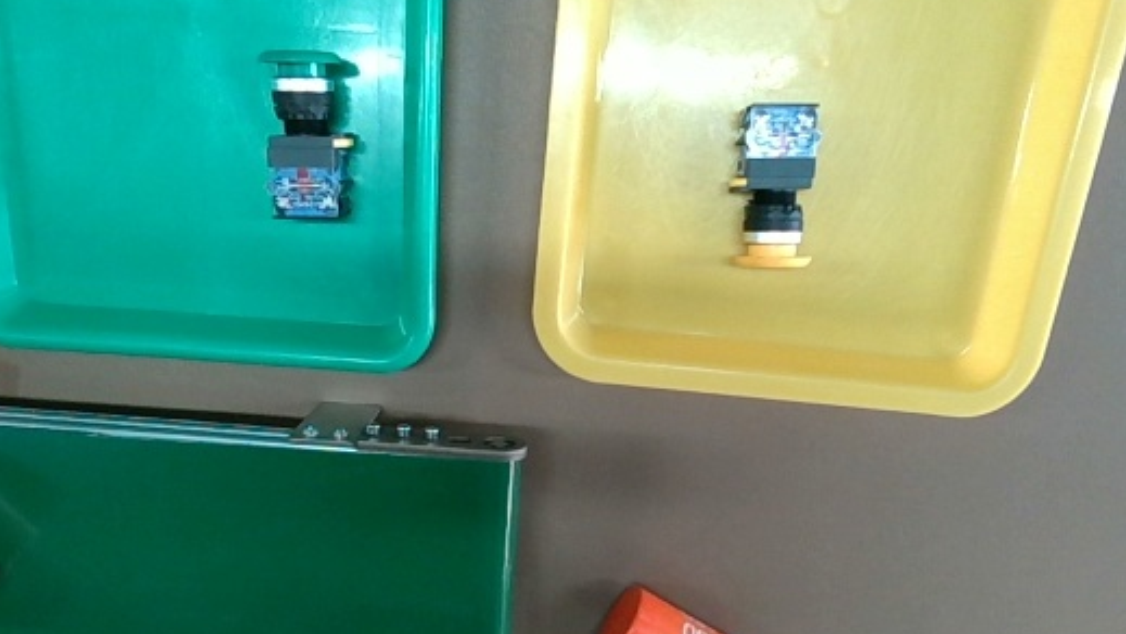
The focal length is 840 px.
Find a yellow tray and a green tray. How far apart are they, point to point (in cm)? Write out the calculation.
Yellow tray: pixel (953, 29), depth: about 40.9 cm
Green tray: pixel (94, 29), depth: about 41.7 cm
Gap across the image: about 42.7 cm
Depth gap = 41.7 - 40.9 = 0.8 cm
Straight-line distance = sqrt(gap across the image^2 + depth gap^2) = sqrt(42.7^2 + 0.8^2) = 42.7 cm
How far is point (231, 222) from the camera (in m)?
0.444
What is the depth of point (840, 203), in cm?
43.6
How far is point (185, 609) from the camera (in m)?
0.436
